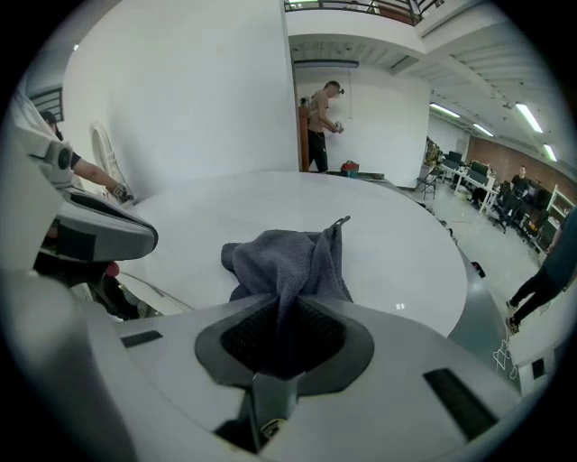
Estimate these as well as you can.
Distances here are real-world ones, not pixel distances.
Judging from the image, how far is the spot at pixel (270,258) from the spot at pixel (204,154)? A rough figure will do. 64 centimeters
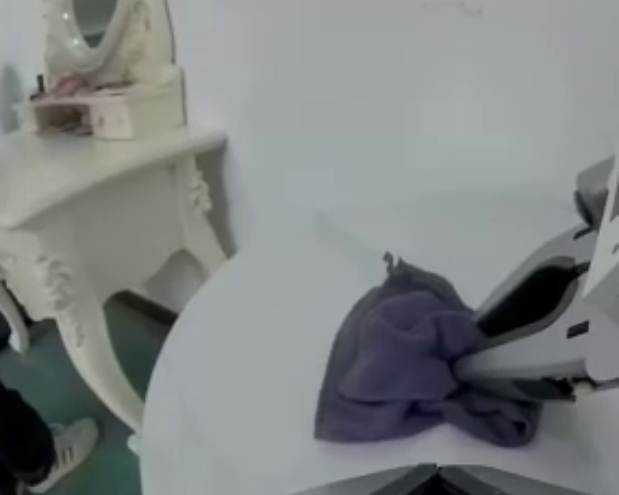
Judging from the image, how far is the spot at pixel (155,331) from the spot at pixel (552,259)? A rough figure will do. 141 centimeters
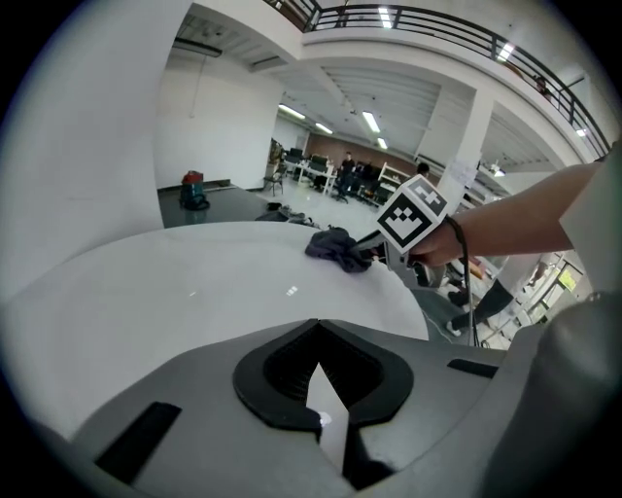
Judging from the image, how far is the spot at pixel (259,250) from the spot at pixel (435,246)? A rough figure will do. 28 centimeters
